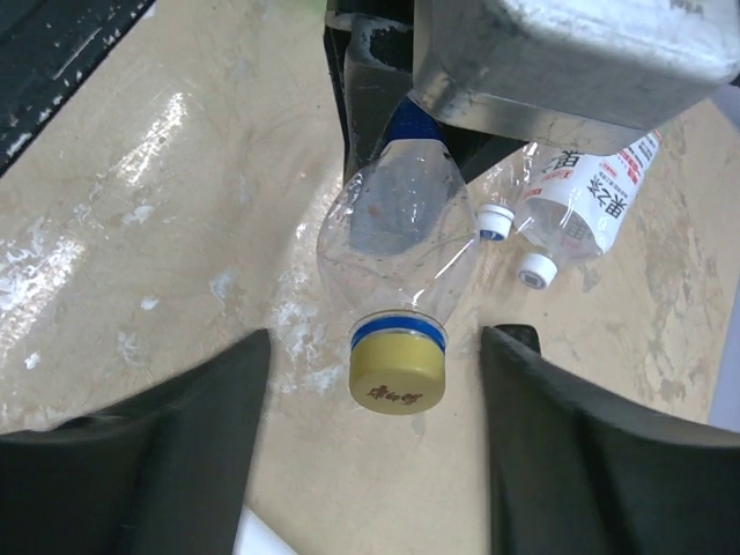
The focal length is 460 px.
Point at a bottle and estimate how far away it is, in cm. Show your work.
Location: (397, 248)
Edge pixels: (318, 237), (471, 275)
Size in pixels = √((471 - 318)² + (275 - 237)²) = 158 px
Real size ≈ 5.8 cm
Depth = focal length × real size / size in pixels = 460 × 5.8 / 158 = 16.9 cm
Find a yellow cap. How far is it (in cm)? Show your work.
Location: (397, 369)
Edge pixels: (350, 374), (444, 374)
Size in pixels = 444 - 350 = 94 px
Real size ≈ 2.8 cm
Depth = focal length × real size / size in pixels = 460 × 2.8 / 94 = 13.7 cm
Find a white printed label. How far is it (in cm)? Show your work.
Location: (599, 185)
Edge pixels: (541, 153), (634, 199)
Size in pixels = √((634 - 541)² + (199 - 153)²) = 104 px
Real size ≈ 9.1 cm
Depth = focal length × real size / size in pixels = 460 × 9.1 / 104 = 40.2 cm
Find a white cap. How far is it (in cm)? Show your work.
Location: (538, 271)
Edge pixels: (520, 263), (551, 278)
Size in pixels = √((551 - 520)² + (278 - 263)²) = 34 px
Real size ≈ 2.8 cm
Depth = focal length × real size / size in pixels = 460 × 2.8 / 34 = 37.9 cm
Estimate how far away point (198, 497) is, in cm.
9.1
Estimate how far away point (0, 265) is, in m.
0.26
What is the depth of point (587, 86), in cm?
6.3
